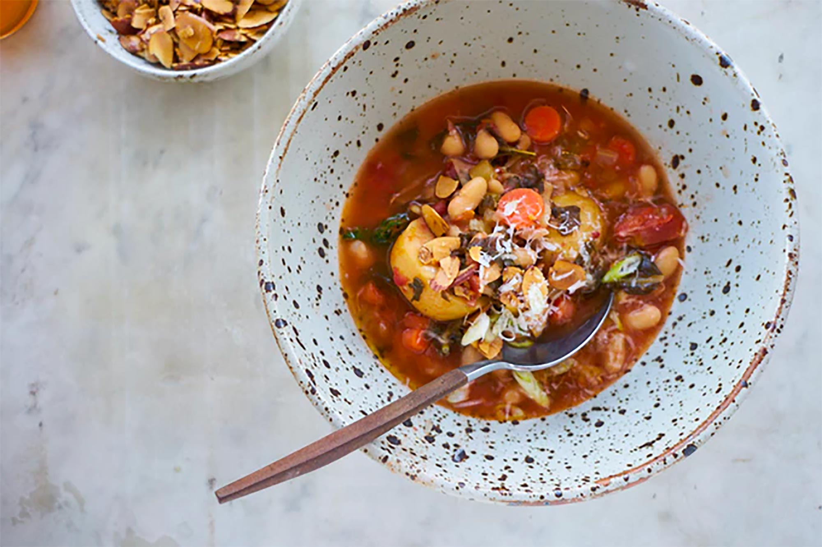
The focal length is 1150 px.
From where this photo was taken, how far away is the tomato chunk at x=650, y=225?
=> 0.505 m
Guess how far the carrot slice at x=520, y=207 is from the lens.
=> 0.482 m
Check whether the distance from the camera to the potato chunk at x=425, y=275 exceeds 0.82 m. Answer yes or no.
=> no
